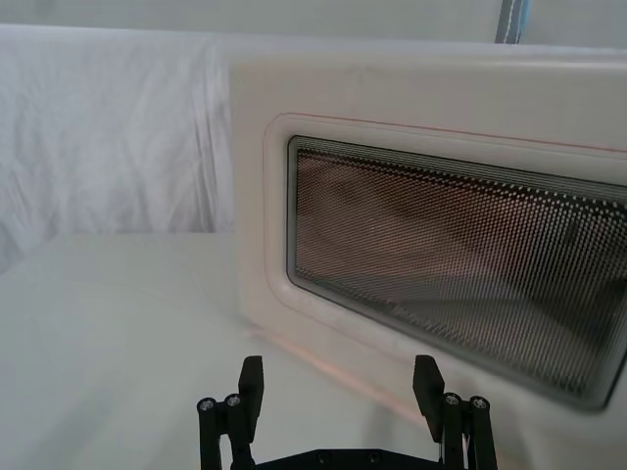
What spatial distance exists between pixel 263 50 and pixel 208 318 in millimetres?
412

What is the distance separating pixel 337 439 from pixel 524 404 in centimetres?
13.1

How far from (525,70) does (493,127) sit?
1.25 inches

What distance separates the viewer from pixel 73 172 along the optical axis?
64.9 cm

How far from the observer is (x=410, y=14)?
2.687ft

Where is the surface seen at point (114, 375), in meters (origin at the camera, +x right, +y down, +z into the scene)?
(-0.179, 0.124, 0.341)

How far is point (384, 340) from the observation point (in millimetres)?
303

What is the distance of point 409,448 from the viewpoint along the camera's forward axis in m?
0.279

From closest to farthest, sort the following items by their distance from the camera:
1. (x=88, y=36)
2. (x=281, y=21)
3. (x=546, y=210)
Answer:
(x=546, y=210) → (x=88, y=36) → (x=281, y=21)

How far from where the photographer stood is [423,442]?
28.4cm

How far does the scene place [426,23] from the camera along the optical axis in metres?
0.828

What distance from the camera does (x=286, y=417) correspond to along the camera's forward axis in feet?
0.990

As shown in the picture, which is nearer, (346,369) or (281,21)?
(346,369)

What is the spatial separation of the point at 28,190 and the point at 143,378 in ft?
1.661

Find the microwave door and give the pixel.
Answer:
(441, 109)

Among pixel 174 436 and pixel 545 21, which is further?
pixel 545 21

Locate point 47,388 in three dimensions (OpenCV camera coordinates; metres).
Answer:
(-0.228, 0.129, 0.326)

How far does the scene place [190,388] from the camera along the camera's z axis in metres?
0.329
